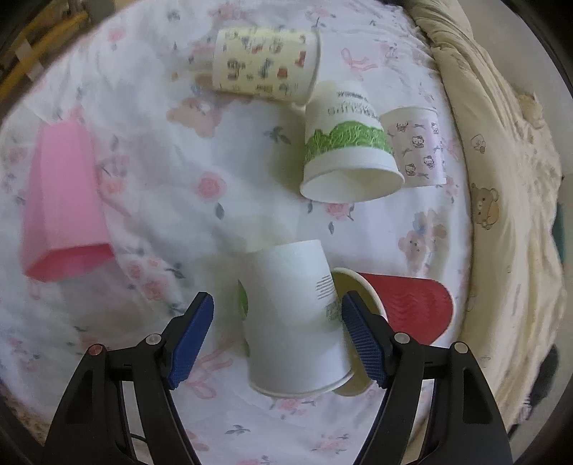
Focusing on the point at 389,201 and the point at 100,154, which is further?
the point at 389,201

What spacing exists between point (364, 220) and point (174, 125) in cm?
17.5

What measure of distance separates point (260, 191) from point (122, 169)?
0.11 m

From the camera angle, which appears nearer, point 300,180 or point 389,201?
point 300,180

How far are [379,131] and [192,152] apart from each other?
12.8 centimetres

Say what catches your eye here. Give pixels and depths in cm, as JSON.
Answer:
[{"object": "yellow patterned cup", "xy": [265, 64], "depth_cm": 11.1}, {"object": "white paper cup", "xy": [294, 318], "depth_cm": 9.5}, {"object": "red cup", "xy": [412, 308], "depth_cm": 11.9}, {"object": "green-grass cup", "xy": [347, 147], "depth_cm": 11.3}, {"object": "floral bedsheet", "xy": [161, 186], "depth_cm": 13.5}, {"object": "Hello Kitty cup", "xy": [419, 147], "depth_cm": 14.9}]

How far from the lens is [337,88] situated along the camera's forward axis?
0.12 m

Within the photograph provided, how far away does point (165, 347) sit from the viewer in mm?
68

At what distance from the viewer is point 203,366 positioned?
139 mm

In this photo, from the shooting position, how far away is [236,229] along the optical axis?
5.93 inches

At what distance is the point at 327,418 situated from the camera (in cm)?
16.4

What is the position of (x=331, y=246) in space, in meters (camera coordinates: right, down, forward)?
(0.043, 0.007, 0.172)

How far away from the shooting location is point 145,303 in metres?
0.13

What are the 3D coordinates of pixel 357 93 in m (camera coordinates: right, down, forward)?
(0.056, -0.101, 0.124)

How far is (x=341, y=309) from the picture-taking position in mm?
109

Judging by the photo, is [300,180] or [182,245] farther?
[300,180]

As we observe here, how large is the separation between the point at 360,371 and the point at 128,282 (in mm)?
160

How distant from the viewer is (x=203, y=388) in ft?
0.45
